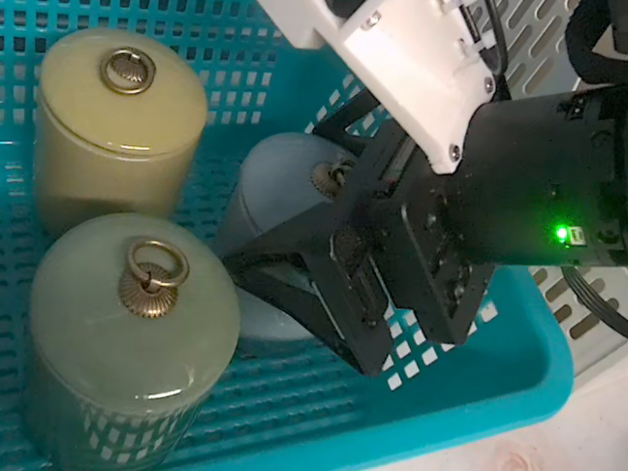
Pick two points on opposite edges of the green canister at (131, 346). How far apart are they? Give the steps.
Physical size ~ 7.4 cm
Edge pixels: (31, 344), (236, 349)
Size in the image = sqrt((236 - 31)**2 + (349 - 344)**2) = 205 px
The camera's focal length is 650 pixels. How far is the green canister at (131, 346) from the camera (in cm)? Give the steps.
Depth = focal length * physical size / size in the image = 650 * 7.4 / 205 = 23.5 cm
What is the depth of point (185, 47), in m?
0.376
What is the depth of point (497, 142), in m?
0.200
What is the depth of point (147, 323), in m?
0.236
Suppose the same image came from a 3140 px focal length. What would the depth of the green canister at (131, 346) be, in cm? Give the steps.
Depth = focal length * physical size / size in the image = 3140 * 7.4 / 205 = 113.3 cm
